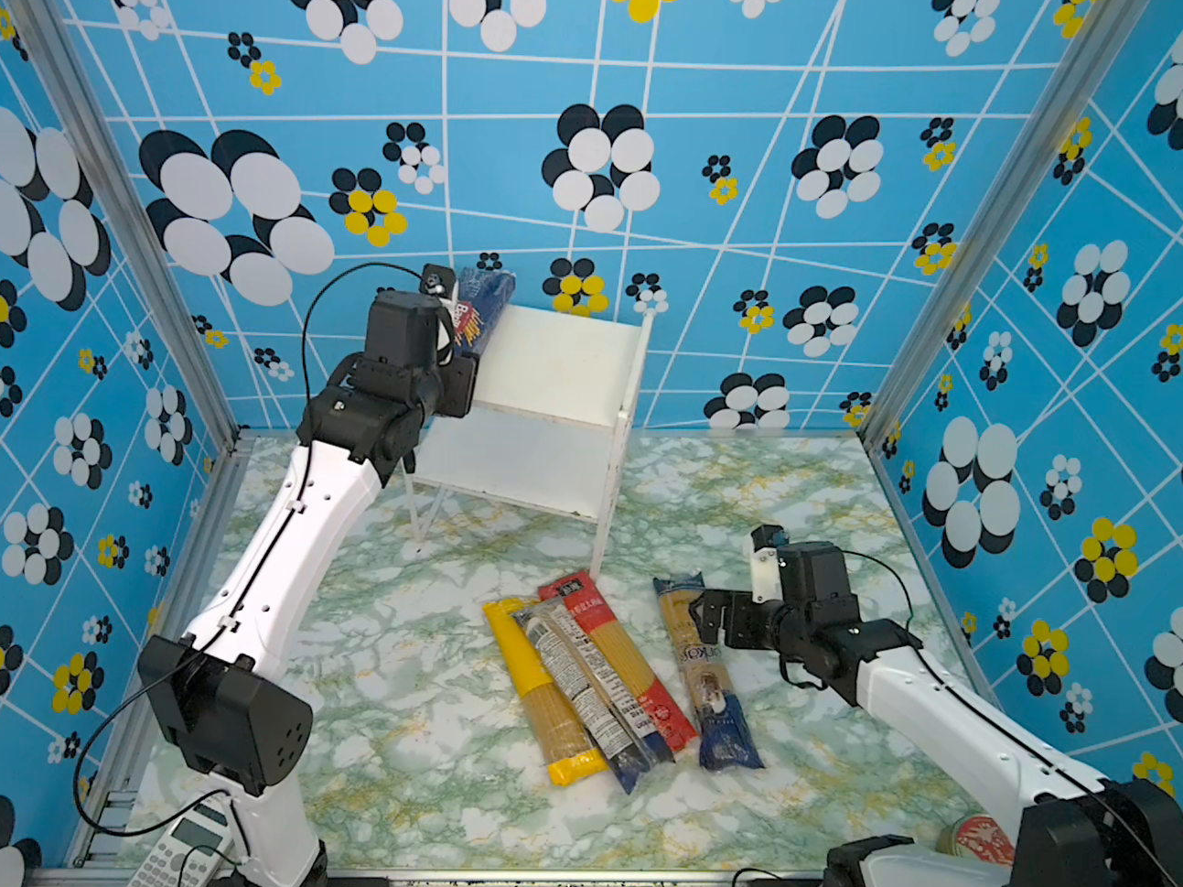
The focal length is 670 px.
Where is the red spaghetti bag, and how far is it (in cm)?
(575, 592), 98.4 cm
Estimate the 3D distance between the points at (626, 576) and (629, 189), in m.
0.56
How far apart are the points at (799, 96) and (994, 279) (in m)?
0.40
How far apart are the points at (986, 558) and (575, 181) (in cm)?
80.3
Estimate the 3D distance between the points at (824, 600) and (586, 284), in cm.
59.5
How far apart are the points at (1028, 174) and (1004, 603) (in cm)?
56.7
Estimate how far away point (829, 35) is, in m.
0.79
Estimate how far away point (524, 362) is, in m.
0.85
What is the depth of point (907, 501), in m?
1.17
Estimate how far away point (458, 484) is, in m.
0.94
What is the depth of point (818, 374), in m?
1.17
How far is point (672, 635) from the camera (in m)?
0.96
